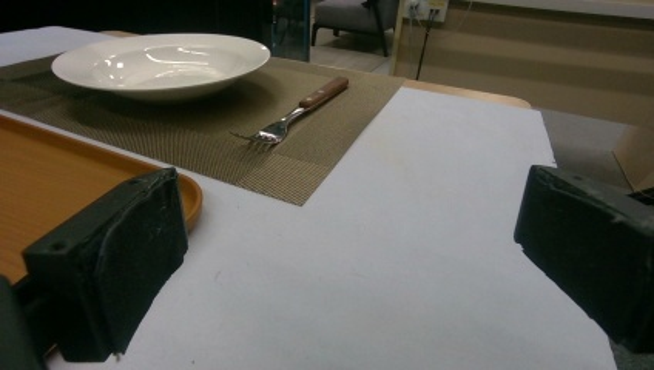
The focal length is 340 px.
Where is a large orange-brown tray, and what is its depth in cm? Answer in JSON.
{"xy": [48, 176], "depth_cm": 22.6}
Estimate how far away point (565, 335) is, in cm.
14.8
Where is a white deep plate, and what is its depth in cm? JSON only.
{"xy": [158, 63], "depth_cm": 41.1}
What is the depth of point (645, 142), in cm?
153.4
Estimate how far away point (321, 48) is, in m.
3.32
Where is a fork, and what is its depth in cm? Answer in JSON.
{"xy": [298, 113], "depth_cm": 32.6}
